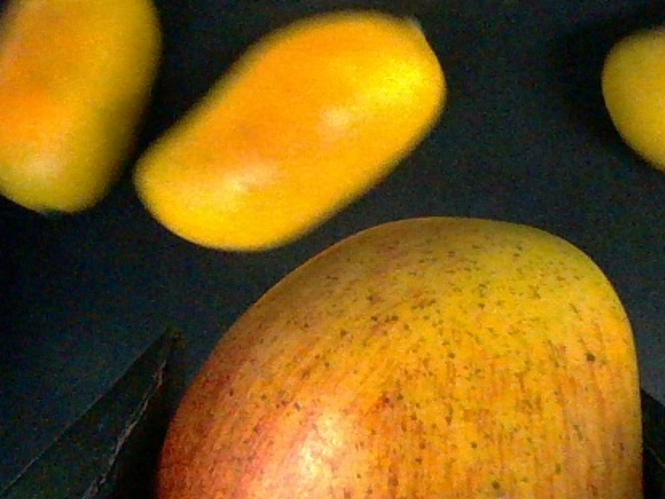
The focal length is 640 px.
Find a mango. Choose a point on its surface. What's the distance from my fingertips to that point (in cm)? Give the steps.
Where the fingertips would meet: pixel (367, 354), depth ≈ 10.0 cm
Mango: pixel (413, 395), depth ≈ 6.3 cm
Ahead = object depth − fingertip depth = 6.3 − 10.0 = -3.7 cm
Right of the fingertips ≈ 0.2 cm
Down from the fingertips ≈ -0.4 cm
Distance = √(ahead² + right² + down²) = √((-3.7)² + 0.2² + (-0.4)²) = 3.7 cm
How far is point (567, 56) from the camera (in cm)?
23.9
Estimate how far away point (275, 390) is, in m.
0.068
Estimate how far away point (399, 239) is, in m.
0.080
